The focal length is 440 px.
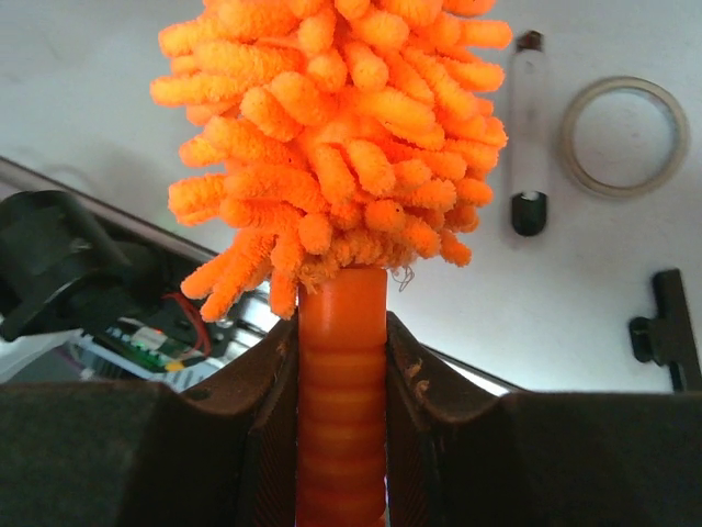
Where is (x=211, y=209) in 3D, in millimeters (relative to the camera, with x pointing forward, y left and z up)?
(105, 34, 14)

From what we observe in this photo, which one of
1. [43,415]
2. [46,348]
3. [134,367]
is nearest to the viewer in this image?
[43,415]

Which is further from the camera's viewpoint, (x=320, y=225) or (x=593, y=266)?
(x=593, y=266)

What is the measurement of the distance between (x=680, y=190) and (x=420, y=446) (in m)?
0.382

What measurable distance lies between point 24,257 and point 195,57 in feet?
0.740

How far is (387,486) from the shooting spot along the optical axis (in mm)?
102

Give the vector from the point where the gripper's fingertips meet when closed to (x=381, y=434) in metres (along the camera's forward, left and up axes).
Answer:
(-0.038, -0.010, -0.025)

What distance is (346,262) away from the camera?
106mm

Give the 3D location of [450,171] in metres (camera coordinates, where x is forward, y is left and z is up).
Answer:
(0.108, -0.025, 0.024)

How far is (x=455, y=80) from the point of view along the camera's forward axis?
0.367 ft

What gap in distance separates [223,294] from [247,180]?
0.029 m

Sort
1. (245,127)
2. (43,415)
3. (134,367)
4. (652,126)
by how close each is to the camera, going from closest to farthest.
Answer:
(43,415) → (245,127) → (652,126) → (134,367)

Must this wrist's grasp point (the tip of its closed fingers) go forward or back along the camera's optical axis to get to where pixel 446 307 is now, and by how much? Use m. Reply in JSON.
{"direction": "forward", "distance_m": 0.210}

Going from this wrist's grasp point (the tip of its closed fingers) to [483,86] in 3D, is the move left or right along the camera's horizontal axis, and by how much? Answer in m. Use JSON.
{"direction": "right", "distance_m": 0.037}

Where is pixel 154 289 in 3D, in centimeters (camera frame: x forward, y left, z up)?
(36.0, 16.3, -1.8)

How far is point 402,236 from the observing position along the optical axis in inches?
4.22

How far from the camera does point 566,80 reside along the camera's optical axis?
349 millimetres

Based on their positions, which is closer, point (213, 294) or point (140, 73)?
point (213, 294)

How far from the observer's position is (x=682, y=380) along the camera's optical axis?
32.4 cm

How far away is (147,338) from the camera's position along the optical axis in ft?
1.246

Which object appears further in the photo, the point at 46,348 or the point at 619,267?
the point at 619,267

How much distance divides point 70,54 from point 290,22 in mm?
434

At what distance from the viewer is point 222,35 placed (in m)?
0.098

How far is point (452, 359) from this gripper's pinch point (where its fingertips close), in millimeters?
234

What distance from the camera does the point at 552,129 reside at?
348mm

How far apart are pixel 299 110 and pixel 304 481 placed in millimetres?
89

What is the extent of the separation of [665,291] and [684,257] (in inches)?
1.34
